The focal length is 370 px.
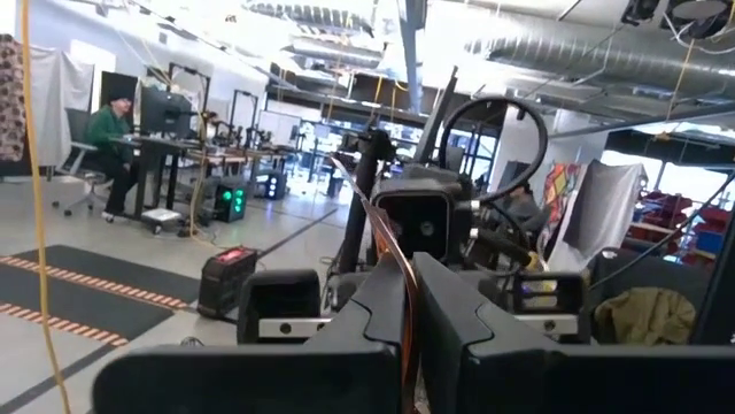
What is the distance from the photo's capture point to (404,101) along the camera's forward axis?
5490mm

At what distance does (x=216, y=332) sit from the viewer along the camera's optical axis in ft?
7.689

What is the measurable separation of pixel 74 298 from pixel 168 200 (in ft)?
6.782

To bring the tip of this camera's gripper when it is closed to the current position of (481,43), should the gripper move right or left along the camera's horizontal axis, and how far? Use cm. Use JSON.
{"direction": "right", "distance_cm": 126.1}

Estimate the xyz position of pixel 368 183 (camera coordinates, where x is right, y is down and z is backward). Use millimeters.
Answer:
(-7, -77, -1048)

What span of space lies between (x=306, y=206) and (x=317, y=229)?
703 millimetres

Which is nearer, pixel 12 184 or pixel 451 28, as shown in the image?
pixel 451 28

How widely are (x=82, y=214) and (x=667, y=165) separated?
7.306 m

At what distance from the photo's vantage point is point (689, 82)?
4.151 m

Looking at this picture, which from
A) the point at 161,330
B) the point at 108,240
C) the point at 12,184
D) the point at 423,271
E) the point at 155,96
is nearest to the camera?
the point at 423,271

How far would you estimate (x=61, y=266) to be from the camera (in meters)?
2.802

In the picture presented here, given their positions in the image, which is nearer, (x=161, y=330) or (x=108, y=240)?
(x=161, y=330)

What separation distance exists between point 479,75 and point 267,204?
3.605m

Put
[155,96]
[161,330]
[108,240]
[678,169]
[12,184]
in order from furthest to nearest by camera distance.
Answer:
[678,169] → [12,184] → [155,96] → [108,240] → [161,330]

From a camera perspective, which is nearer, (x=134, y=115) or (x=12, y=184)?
(x=134, y=115)

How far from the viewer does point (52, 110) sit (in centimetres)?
428.1

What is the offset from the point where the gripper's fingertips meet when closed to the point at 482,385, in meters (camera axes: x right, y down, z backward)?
(0.006, 0.007, 0.055)

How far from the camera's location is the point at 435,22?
14.071 feet

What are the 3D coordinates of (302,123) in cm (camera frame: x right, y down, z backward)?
(-99.9, -128.1, -547.9)

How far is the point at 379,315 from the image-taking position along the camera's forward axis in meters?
0.068

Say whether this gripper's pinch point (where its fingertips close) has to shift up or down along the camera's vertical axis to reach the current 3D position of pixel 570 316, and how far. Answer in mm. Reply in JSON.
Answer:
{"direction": "down", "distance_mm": 38}

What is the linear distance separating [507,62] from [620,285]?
354.7cm

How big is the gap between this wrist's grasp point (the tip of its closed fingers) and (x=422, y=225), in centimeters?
12.0

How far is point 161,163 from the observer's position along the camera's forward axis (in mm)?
4228

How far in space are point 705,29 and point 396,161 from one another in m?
3.980

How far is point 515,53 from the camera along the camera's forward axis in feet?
14.054

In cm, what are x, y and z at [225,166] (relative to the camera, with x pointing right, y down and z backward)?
(-182.6, -56.1, -468.3)
